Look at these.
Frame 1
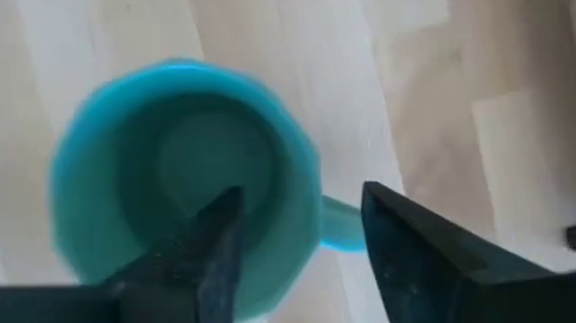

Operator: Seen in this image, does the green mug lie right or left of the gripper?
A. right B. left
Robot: B. left
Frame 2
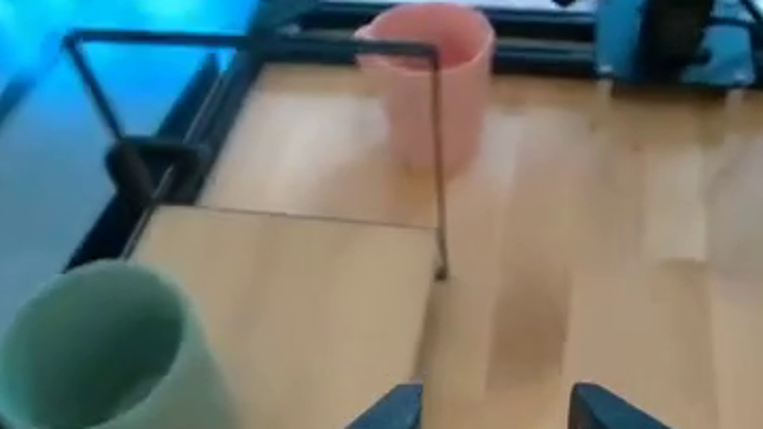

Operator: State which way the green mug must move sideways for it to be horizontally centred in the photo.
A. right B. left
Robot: A. right
